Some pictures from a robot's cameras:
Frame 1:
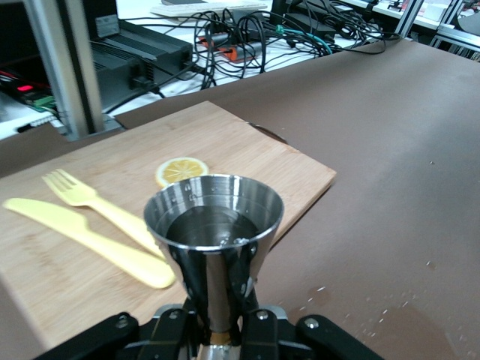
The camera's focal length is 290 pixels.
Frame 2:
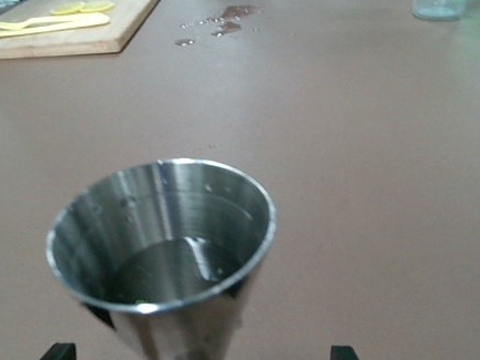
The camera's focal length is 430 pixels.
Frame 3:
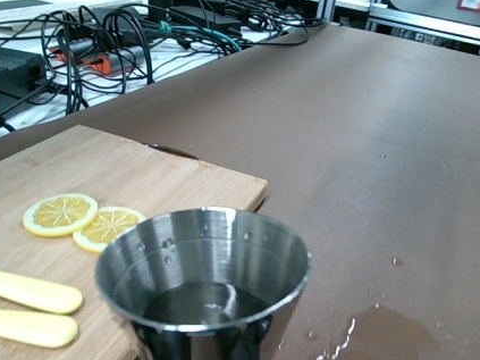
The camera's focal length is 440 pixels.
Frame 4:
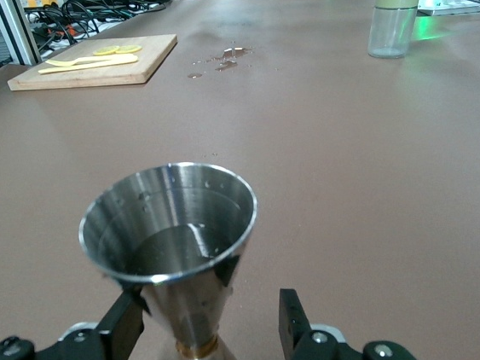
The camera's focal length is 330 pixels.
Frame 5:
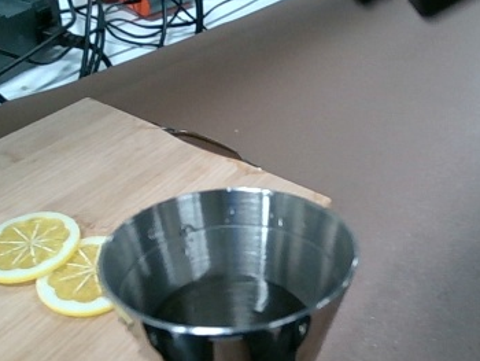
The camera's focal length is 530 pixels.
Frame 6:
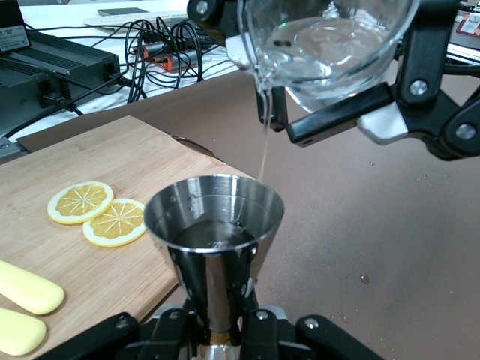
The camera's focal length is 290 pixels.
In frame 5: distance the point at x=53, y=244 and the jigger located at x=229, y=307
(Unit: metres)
around 0.232 m
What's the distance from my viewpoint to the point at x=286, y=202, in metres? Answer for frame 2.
around 0.283 m
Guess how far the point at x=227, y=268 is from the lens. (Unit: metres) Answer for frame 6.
around 0.088 m
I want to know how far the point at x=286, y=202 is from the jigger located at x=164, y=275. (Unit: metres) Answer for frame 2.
around 0.179 m
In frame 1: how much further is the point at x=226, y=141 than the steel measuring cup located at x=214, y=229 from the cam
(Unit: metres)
around 0.280 m
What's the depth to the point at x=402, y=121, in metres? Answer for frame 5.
around 0.518 m
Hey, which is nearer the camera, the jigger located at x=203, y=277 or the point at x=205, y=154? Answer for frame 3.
the jigger located at x=203, y=277
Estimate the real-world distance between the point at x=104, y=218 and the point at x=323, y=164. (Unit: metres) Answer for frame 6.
around 0.313 m
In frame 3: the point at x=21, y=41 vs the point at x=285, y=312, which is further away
the point at x=21, y=41
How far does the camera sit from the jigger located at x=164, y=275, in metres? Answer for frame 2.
around 0.111 m
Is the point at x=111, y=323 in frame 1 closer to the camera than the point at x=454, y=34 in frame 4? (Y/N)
Y
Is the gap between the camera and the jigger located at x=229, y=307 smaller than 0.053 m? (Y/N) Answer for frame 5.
N
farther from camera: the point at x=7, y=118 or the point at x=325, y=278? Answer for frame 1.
the point at x=7, y=118
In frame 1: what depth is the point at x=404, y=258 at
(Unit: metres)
around 0.321 m
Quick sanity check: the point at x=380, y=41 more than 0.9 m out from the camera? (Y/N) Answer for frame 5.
N
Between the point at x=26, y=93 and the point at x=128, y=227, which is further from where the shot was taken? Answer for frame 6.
the point at x=26, y=93
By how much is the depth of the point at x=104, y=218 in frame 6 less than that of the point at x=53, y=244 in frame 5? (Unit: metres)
0.044 m
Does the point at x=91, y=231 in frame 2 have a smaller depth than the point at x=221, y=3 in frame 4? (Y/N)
Y
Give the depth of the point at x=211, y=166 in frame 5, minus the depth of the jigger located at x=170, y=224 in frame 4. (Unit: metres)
0.292 m
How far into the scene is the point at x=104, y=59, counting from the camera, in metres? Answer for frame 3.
around 0.750 m
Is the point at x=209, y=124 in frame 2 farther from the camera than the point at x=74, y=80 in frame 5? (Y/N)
N
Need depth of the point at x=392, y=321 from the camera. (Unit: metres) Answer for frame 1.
around 0.264 m
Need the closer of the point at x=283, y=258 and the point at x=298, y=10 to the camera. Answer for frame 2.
the point at x=283, y=258
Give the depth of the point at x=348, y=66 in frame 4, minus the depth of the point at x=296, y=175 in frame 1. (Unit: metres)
0.219 m
